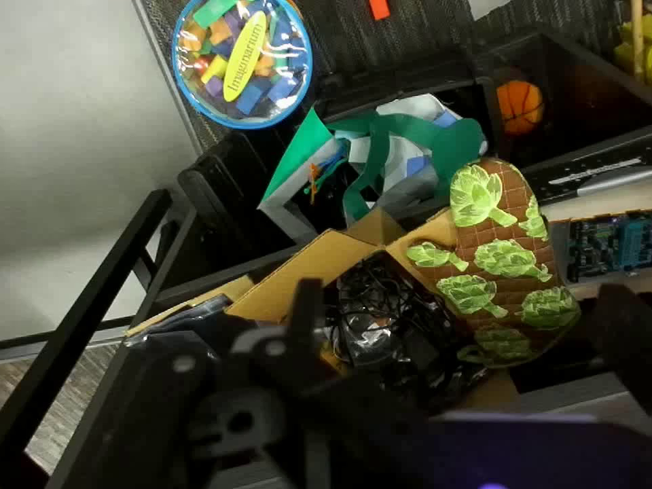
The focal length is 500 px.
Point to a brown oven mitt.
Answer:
[512,261]

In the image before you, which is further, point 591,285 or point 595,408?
point 591,285

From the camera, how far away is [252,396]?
11.3 cm

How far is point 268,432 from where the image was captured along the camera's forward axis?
11.7 centimetres

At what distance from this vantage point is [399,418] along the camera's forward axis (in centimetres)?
8.5

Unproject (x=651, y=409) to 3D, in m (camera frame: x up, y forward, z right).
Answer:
(-0.043, 0.122, 0.084)

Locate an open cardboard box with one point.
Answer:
[300, 267]

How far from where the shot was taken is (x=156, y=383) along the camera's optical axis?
0.102m

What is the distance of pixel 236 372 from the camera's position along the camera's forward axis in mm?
114

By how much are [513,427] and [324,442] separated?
3.6 centimetres

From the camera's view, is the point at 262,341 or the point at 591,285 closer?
the point at 262,341

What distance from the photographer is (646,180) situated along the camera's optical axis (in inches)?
23.47

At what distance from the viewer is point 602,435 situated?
8.7 centimetres

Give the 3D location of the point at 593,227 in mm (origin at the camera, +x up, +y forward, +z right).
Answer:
(21, 592, 332)

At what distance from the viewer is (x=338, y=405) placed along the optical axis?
8.8cm

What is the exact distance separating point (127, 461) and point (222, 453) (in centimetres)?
3.2

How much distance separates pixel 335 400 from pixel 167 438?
29 millimetres

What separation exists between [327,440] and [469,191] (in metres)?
0.506
